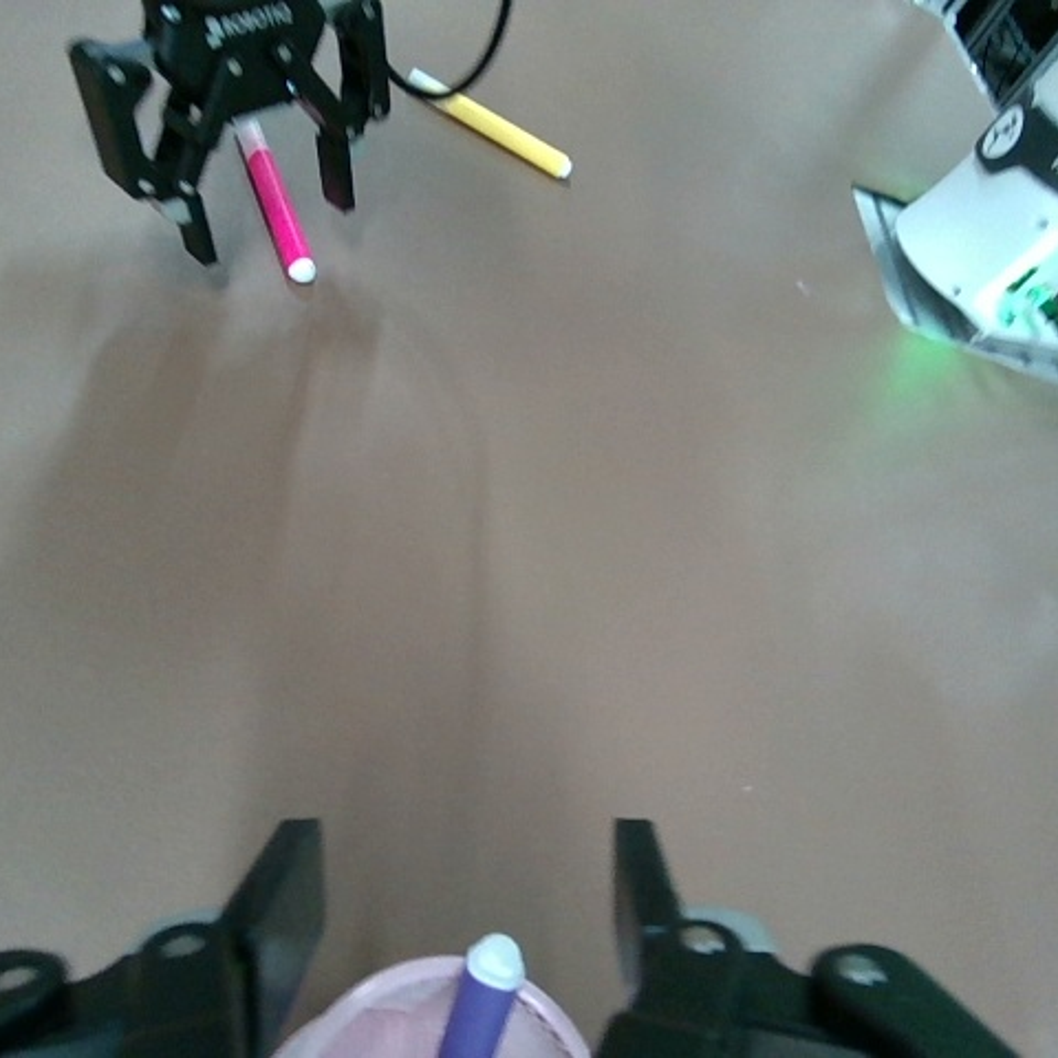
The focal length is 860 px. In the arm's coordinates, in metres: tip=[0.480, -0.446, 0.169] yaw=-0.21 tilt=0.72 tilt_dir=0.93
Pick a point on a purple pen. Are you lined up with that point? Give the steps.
Purple pen: at (479, 1001)
Spot straight below the gripper: (324, 960)
Gap right in the image ≈ 0.013 m
Gap up in the image ≈ -0.022 m
Image right, in the arm's axes = (cos(yaw), sin(yaw)) = (cos(-0.21), sin(-0.21)) = (0.978, -0.208)
Image up, in the arm's axes = (-sin(yaw), cos(yaw)) = (0.208, 0.978)
Move = gap right × image right + gap up × image up = 0.013 × (0.978, -0.208) + (-0.022) × (0.208, 0.978) = (0.008, -0.024) m
Goal = tip + move = (0.480, -0.446) + (0.008, -0.024) = (0.488, -0.470) m
Distance to move = √(0.008² + (-0.024)²) = 0.025 m
Lined up (within 0.02 m)? 0.025 ≥ 0.02, so no
